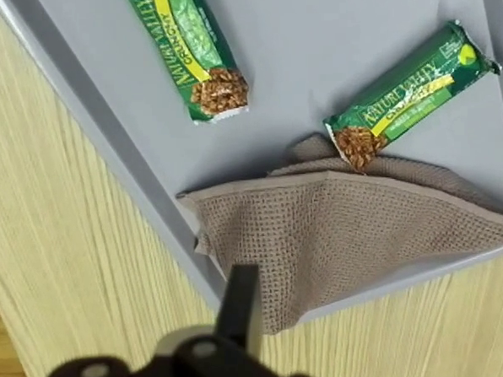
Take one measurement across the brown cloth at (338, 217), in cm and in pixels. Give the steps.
Physical span ~ 20.1 cm
Endpoints: (218, 264), (453, 173)
Apparent span = sqrt((453 - 218)**2 + (264 - 173)**2) = 252 px
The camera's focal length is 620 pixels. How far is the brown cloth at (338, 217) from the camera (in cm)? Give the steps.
Depth = focal length * physical span / apparent span = 620 * 20.1 / 252 = 49.5 cm
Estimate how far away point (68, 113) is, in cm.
43.5
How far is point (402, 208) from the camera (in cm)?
48.6
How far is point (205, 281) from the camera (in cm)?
52.3
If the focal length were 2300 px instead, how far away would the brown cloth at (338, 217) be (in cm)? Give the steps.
Depth = focal length * physical span / apparent span = 2300 * 20.1 / 252 = 183.5 cm
